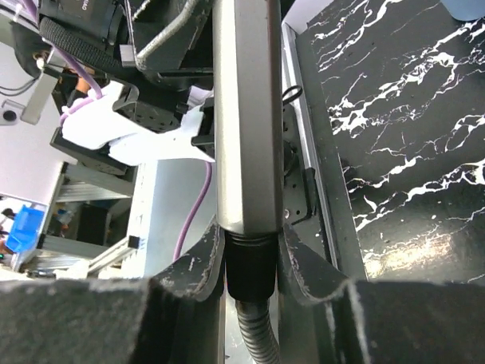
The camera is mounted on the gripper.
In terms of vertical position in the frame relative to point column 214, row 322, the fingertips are further up.
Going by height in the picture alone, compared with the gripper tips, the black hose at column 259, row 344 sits lower.
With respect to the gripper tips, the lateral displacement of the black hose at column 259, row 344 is 0.002m right.
